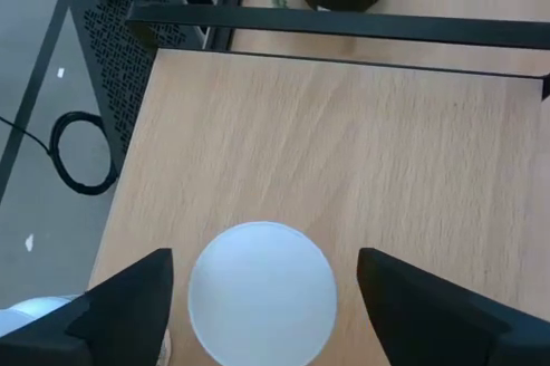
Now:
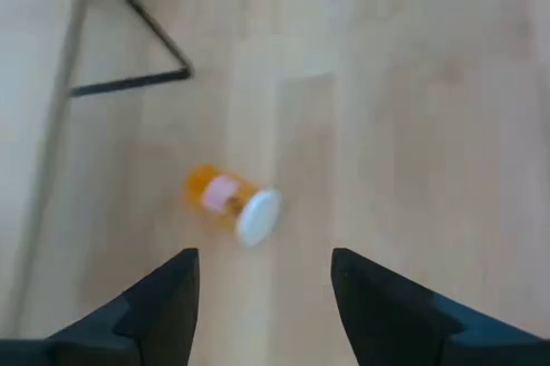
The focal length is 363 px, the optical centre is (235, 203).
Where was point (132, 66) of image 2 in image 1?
hidden
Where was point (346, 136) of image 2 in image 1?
out of view
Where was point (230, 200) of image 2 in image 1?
out of view
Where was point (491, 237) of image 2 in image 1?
out of view
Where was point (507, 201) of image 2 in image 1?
out of view
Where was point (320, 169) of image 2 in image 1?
out of view
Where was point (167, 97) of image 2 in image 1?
hidden
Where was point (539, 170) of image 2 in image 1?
out of view
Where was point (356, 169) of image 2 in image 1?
out of view
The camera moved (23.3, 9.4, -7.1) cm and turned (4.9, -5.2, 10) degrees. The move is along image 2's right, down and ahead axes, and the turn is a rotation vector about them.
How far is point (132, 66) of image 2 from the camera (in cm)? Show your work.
In image 1: hidden, so can't triangulate
Depth by eye ≈ 38.9 cm
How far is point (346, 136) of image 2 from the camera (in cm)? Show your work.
In image 1: out of view, so can't triangulate
Depth by eye ≈ 28.7 cm
